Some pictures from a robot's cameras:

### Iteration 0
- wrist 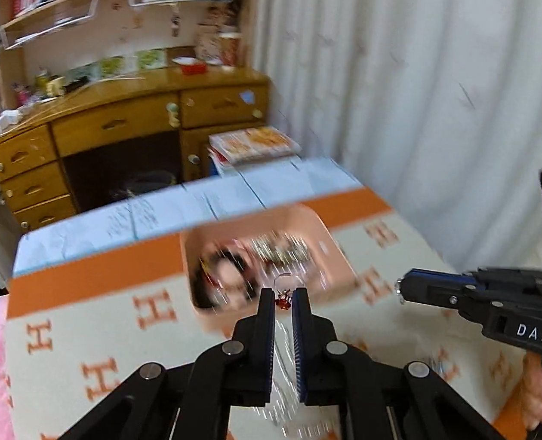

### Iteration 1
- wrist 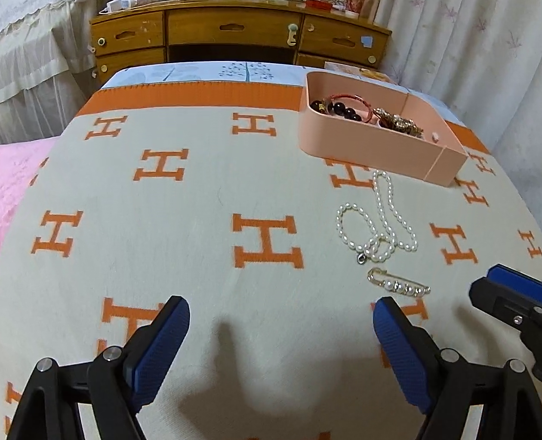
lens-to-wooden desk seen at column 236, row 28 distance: 76.8 cm
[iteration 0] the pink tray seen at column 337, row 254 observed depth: 30.5 cm
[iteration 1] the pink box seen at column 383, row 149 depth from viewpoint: 23.0 cm
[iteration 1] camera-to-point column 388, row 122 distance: 27.2 cm
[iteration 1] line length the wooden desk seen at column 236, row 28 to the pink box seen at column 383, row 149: 85.8 cm
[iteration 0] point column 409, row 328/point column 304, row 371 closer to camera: point column 304, row 371
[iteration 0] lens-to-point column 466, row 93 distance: 31.5 cm
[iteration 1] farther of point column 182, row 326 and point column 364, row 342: point column 364, row 342
